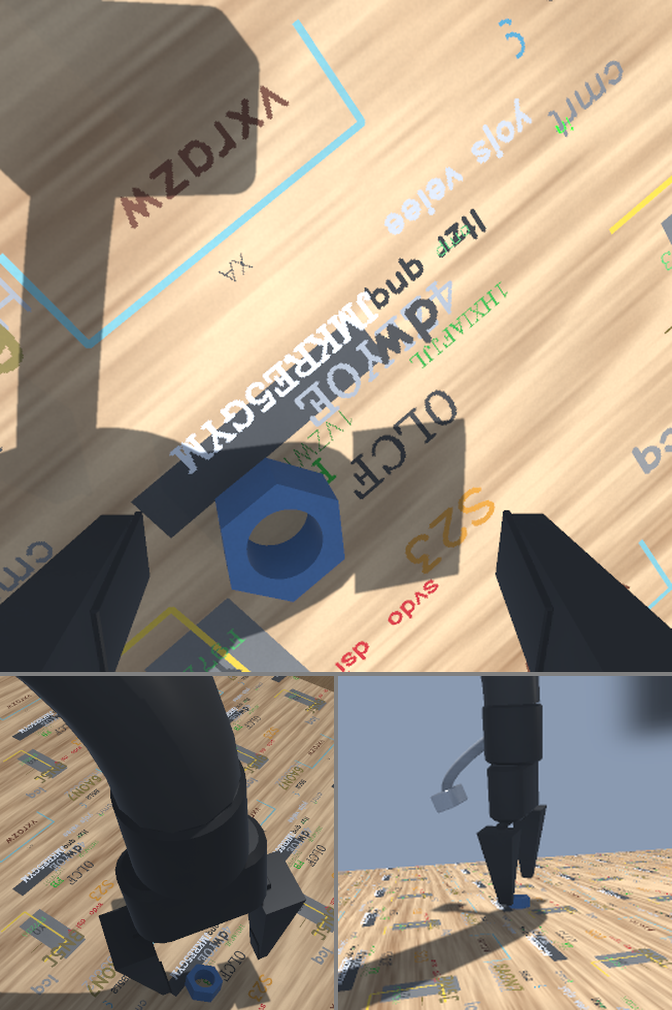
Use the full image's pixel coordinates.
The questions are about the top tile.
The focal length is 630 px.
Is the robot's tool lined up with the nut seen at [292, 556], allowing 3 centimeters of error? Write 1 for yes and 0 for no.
1
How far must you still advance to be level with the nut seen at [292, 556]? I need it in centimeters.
1.2
